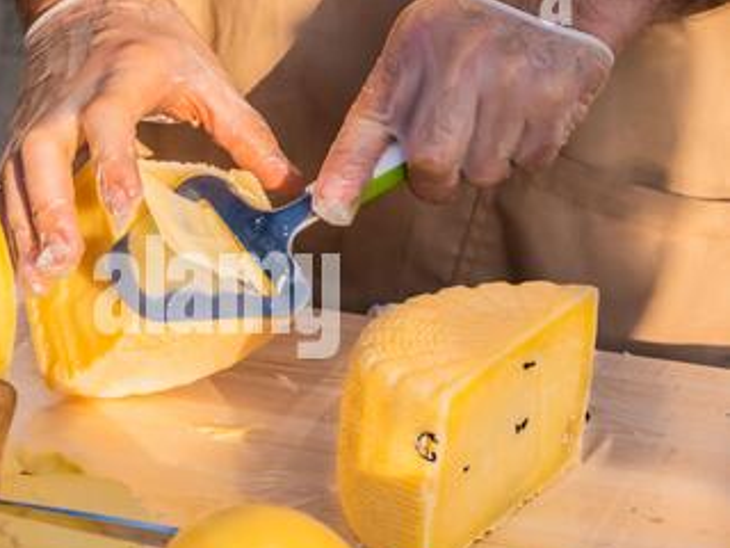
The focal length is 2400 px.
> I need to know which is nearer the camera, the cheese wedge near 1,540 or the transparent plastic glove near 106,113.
The cheese wedge
